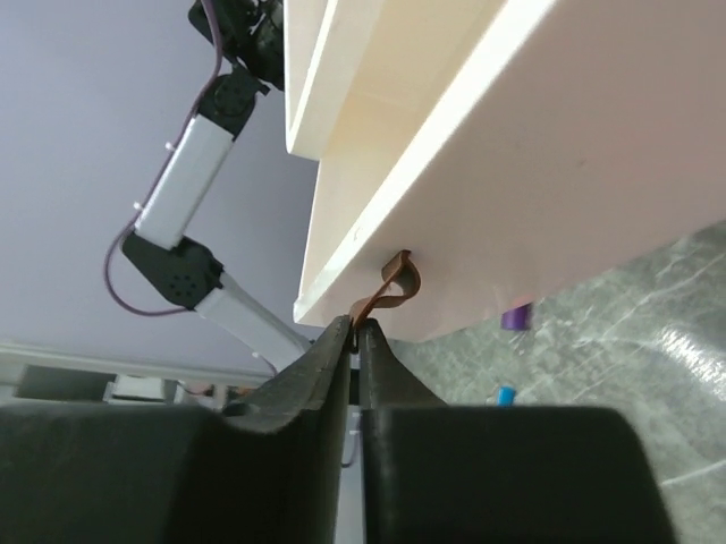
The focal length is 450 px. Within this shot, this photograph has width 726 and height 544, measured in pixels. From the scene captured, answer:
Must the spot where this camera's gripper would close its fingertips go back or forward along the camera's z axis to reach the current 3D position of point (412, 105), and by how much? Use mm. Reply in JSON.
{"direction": "forward", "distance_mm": 113}

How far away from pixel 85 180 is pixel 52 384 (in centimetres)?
53.5

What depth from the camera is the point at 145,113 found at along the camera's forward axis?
2.608 ft

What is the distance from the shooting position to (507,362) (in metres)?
0.44

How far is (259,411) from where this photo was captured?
0.07m

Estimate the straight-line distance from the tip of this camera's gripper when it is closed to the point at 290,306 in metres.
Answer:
0.89

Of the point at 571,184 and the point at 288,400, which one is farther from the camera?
the point at 571,184

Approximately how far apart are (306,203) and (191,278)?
0.36 m

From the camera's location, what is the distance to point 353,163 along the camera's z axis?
0.959 ft

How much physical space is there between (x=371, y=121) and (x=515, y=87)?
203 mm

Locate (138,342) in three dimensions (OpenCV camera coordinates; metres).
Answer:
(-0.516, 0.163, 0.984)

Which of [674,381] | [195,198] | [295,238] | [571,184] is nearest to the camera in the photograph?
[571,184]

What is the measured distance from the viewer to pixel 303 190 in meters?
0.90

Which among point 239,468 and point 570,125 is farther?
point 570,125

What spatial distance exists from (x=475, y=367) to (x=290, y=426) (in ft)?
1.55

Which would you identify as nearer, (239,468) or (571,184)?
(239,468)

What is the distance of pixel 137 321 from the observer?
96.1cm

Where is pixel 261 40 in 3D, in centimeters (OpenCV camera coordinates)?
(-12.8, -26.7, 51.5)

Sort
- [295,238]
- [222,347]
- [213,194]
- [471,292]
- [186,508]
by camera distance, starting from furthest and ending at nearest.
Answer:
[222,347] > [295,238] > [213,194] > [471,292] > [186,508]

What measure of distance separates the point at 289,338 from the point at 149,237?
25.3 cm

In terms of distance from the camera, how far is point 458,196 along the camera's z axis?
0.370 ft

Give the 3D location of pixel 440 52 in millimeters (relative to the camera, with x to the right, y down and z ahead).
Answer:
(36, -114, 233)

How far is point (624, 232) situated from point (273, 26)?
1.632 feet

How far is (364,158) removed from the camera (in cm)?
29.4

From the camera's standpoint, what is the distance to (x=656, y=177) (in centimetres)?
9.9

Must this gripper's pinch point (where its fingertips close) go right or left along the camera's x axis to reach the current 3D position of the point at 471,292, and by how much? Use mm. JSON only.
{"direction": "right", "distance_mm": 43}

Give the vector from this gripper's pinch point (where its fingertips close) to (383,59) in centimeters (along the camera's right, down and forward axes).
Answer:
(1.2, -13.0, 8.6)
